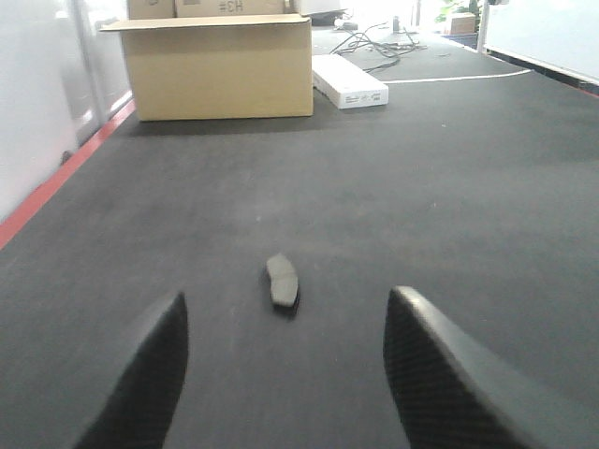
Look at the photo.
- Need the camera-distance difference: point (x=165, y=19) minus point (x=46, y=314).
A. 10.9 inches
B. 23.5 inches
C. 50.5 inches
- B. 23.5 inches
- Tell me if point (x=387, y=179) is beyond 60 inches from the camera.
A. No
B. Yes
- A. No
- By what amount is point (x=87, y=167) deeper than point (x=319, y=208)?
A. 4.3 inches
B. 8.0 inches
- B. 8.0 inches
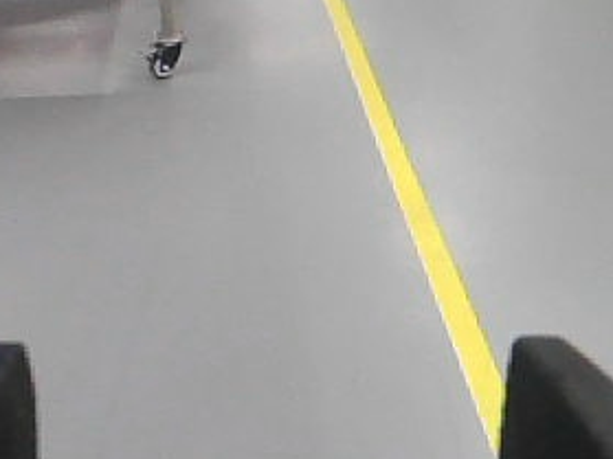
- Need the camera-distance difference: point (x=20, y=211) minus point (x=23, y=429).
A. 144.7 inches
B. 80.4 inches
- B. 80.4 inches
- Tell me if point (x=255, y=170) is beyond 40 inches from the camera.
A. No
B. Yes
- B. Yes
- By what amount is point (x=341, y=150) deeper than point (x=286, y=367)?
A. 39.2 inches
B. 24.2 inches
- B. 24.2 inches
